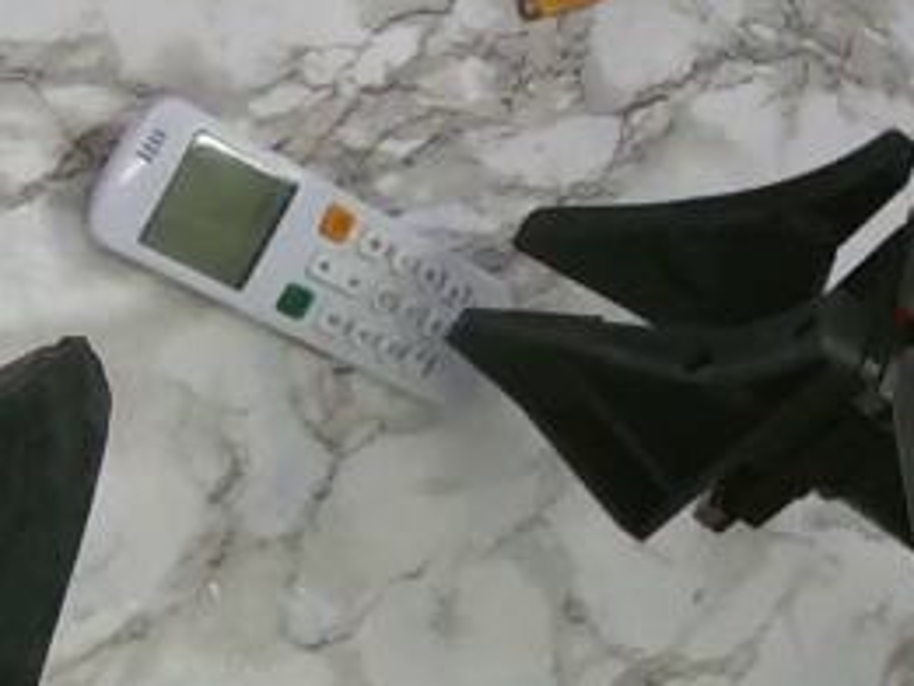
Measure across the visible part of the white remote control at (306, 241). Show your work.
True span ≈ 4.8 cm
Edges: (265, 324), (334, 186)
Span in pixels = √((334 − 265)² + (324 − 186)²) = 154 px
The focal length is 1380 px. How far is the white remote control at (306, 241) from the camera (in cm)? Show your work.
Distance from the camera = focal length × true span / span in pixels = 1380 × 4.8 / 154 = 43.0 cm
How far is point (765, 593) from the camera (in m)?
0.58
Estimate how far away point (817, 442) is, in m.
0.36
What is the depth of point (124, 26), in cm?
40.4
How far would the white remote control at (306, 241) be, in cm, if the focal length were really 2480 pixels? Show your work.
Distance from the camera = focal length × true span / span in pixels = 2480 × 4.8 / 154 = 77.3 cm
